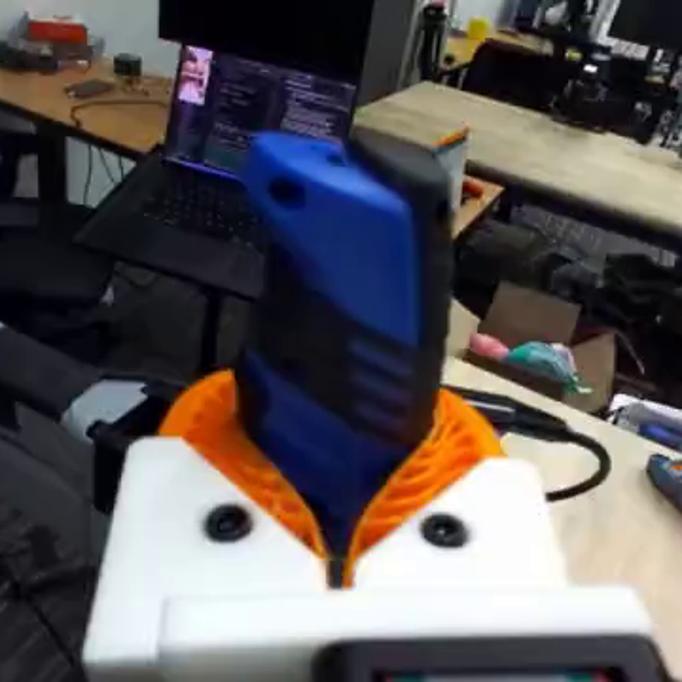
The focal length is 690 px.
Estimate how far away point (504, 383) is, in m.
0.886
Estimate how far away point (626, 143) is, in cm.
265.5
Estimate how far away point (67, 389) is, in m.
0.418
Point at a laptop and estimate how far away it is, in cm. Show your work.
Position in the image: (173, 224)
Opposite edges: (164, 272), (278, 66)
Span in pixels = √((278 - 164)² + (272 - 66)²) = 235 px
True span ≈ 37.2 cm
Depth = focal length · true span / span in pixels = 690 · 37.2 / 235 = 109.2 cm
